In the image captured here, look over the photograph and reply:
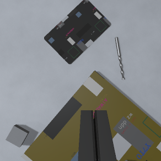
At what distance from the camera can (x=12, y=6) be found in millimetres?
352

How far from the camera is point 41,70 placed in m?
0.347

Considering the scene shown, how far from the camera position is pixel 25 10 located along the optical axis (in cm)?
35.4

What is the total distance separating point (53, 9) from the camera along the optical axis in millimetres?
358

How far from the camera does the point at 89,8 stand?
0.362 m

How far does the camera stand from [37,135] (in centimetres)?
33.8

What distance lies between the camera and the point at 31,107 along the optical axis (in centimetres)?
34.1
